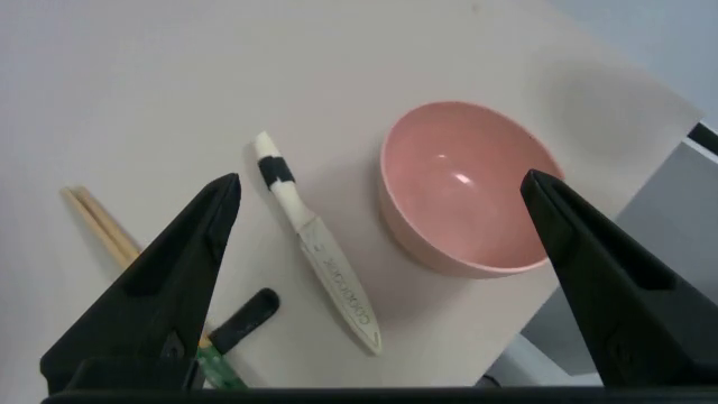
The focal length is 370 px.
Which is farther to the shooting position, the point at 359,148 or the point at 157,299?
the point at 359,148

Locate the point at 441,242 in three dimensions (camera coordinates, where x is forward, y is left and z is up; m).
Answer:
(0.313, -0.071, -0.034)

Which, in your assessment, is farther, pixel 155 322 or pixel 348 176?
pixel 348 176

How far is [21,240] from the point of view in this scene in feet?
0.827

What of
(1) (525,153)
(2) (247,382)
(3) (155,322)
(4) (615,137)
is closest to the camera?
(3) (155,322)

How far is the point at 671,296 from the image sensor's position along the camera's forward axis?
7.5 cm

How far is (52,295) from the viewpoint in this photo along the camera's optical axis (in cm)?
23.7

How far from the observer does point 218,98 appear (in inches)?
14.07

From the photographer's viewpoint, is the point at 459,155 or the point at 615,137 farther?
the point at 615,137

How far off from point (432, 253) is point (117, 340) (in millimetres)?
202

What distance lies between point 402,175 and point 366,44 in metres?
0.226

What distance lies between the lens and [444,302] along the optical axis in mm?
287

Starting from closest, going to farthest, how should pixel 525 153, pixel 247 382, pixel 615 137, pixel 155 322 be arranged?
pixel 155 322 < pixel 247 382 < pixel 525 153 < pixel 615 137

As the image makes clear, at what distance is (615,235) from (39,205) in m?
0.350

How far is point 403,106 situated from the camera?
15.91 inches

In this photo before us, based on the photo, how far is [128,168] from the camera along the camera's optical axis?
29.7 centimetres

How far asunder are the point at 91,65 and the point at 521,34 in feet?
1.829

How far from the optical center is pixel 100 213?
0.267 metres

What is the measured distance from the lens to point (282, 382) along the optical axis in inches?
9.28

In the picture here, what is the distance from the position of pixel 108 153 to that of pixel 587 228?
34.3 centimetres

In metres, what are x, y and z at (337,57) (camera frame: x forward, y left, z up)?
(0.429, 0.025, 0.172)

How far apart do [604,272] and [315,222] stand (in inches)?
8.95

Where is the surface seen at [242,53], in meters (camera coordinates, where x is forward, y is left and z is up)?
(0.401, 0.128, 0.166)
